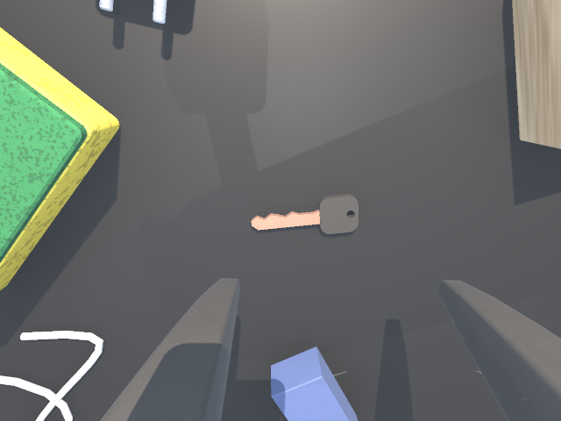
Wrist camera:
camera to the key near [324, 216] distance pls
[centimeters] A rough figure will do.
17 cm
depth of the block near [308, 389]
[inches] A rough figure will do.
7 in
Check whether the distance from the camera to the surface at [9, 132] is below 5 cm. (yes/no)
no
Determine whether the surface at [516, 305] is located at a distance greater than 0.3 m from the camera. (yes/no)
no
